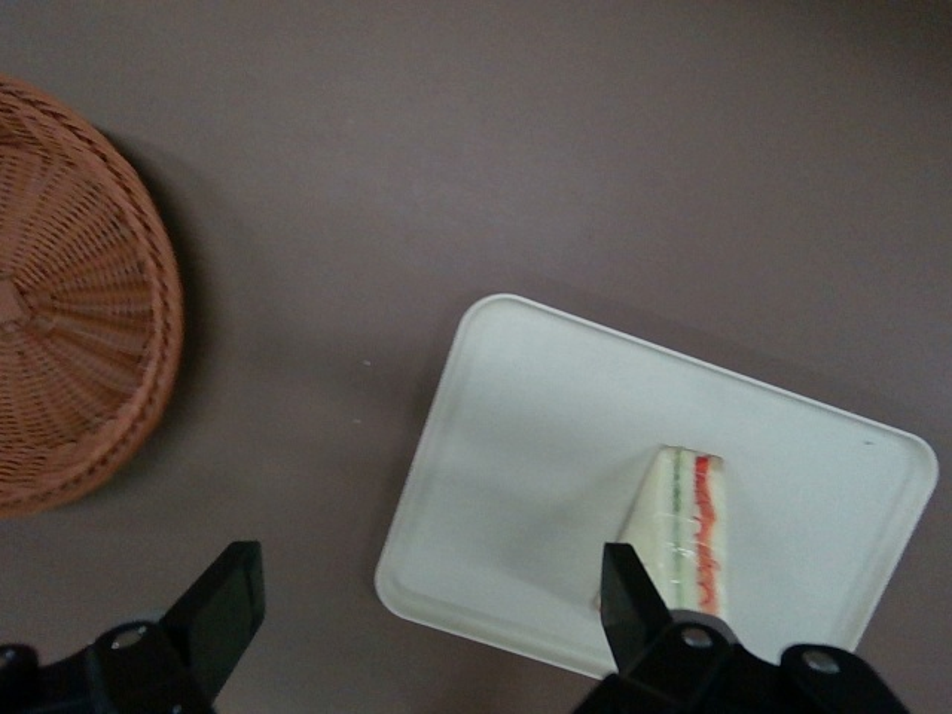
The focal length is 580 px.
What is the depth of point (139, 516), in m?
0.447
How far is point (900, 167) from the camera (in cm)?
40.3
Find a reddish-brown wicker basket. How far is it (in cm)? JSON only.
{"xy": [91, 290], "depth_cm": 40.7}
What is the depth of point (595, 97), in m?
0.398
